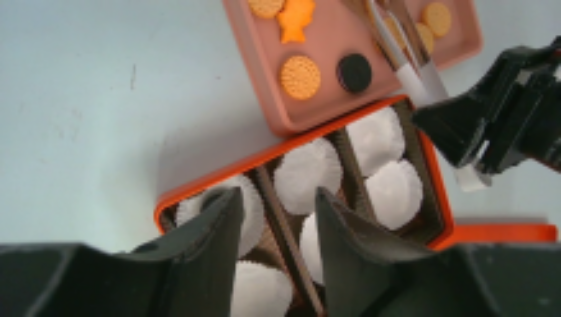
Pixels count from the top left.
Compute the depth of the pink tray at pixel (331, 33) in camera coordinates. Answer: about 34 centimetres
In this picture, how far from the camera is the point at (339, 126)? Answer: about 30 centimetres
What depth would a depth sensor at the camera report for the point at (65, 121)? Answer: about 26 centimetres
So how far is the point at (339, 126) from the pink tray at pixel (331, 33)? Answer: about 12 centimetres
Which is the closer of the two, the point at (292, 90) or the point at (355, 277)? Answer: the point at (355, 277)
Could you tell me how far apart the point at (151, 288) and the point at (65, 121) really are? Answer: about 28 centimetres
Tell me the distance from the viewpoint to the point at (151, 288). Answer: about 5 centimetres
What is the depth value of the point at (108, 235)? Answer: about 28 centimetres
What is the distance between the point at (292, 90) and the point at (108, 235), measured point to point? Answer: about 24 centimetres
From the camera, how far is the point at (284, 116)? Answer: about 30 centimetres
